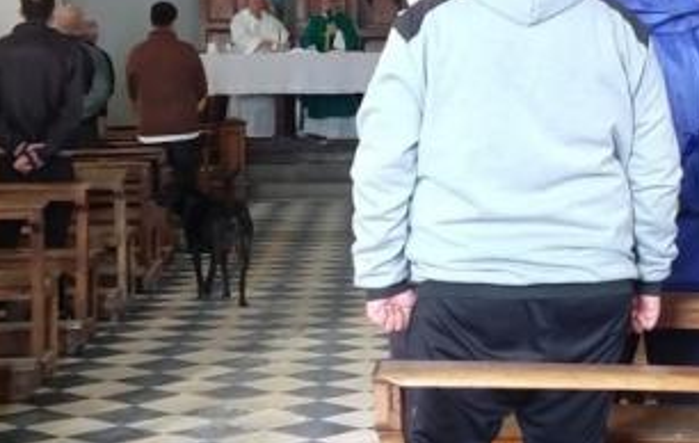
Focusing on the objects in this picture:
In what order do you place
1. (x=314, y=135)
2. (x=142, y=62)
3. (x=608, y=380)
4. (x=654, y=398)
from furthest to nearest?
1. (x=314, y=135)
2. (x=142, y=62)
3. (x=654, y=398)
4. (x=608, y=380)

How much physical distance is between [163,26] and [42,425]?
4.59 m

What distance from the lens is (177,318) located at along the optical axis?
9.51 m

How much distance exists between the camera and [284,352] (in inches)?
331

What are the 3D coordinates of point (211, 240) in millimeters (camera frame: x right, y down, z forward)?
(-815, 114, 10055)

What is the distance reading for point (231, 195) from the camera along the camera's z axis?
35.6ft

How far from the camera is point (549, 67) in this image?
337 cm

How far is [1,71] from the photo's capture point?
336 inches

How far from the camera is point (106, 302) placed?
960 centimetres

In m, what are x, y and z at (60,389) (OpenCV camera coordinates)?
(-1.27, 0.74, 7.56)

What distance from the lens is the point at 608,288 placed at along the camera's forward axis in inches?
136

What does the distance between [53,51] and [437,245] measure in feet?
17.9

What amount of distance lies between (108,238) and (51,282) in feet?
5.70

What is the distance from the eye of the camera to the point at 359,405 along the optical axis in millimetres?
7181

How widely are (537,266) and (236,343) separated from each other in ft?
17.8

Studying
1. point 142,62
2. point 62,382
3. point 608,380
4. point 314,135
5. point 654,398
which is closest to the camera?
point 608,380

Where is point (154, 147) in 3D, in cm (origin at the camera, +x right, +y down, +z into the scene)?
(-130, -50, 1137)

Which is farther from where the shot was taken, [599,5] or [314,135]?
[314,135]

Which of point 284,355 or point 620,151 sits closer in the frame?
point 620,151

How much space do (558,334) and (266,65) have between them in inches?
482

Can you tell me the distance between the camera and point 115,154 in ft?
36.8

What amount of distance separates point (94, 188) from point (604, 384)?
674 centimetres

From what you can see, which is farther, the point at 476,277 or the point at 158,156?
the point at 158,156
